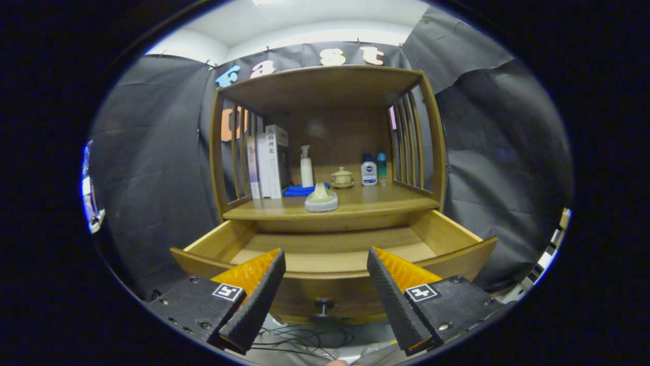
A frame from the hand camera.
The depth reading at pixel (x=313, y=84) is 38 cm.
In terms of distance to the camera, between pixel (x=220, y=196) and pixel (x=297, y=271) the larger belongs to pixel (x=220, y=196).
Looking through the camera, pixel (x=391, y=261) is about 11 cm away.
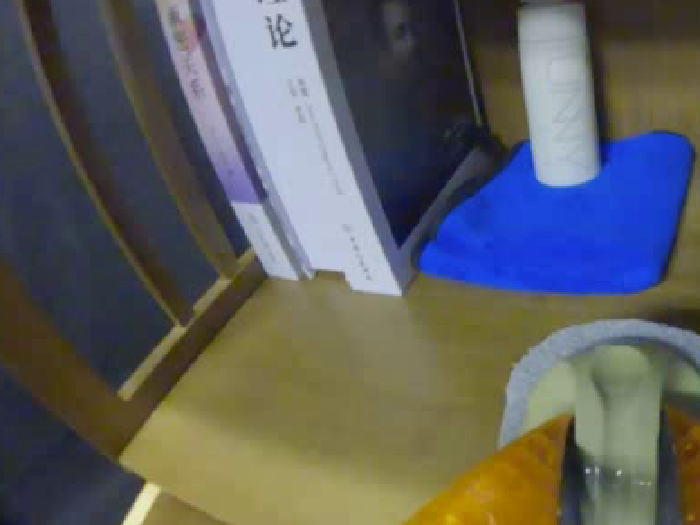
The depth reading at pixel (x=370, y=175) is 30 cm.
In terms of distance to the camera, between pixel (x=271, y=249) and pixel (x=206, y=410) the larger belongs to pixel (x=271, y=249).
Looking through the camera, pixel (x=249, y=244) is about 39 cm away.
